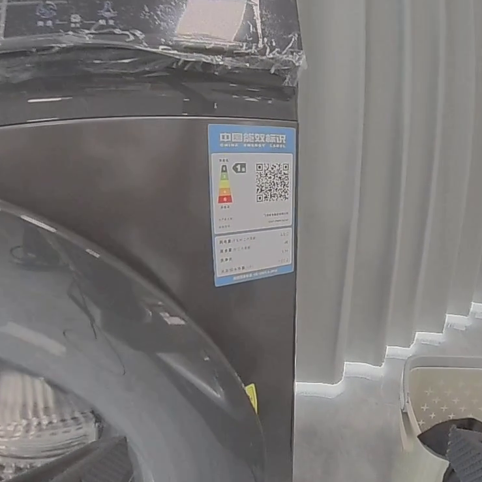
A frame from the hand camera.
Q: How far away from the viewer does the blue-bordered white label sticker at <248, 160> sit? Answer in cm. Roughly is fine.
A: It's about 22 cm away.
Q: So how long's the blue-bordered white label sticker at <248, 160>? Answer in cm. Roughly is fine.
A: It's about 11 cm long.
